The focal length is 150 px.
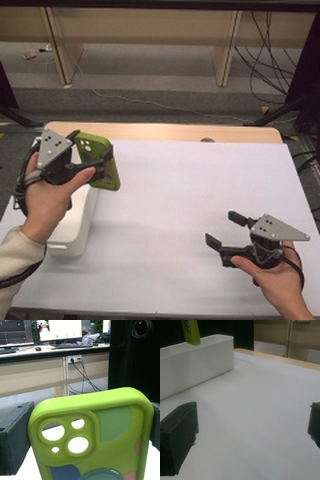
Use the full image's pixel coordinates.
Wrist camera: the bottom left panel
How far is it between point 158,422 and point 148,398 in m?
1.434

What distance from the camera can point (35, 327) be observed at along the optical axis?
5.635 feet

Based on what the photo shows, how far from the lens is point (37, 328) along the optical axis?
171.0cm

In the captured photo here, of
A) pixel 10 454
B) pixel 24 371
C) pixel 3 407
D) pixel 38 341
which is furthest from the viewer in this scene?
pixel 3 407

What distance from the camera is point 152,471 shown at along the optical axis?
0.343 m

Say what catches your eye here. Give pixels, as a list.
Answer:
- green phone case [94, 436]

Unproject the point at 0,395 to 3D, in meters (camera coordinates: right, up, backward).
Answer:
(-0.845, 0.046, -1.518)

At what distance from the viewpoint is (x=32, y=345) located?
179.8 centimetres

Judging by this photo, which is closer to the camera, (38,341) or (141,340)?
(141,340)

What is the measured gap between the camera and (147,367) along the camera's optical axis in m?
1.315

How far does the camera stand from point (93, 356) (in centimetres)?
179.7

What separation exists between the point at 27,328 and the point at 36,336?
13.2cm

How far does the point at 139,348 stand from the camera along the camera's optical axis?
1331 mm

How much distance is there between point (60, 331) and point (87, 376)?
66.8 centimetres

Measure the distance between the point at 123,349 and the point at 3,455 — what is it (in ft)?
4.859

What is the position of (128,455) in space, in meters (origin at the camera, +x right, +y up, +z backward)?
(0.029, -0.033, -0.086)

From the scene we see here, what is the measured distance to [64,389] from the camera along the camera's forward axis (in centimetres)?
183.3

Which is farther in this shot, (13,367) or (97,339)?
(97,339)
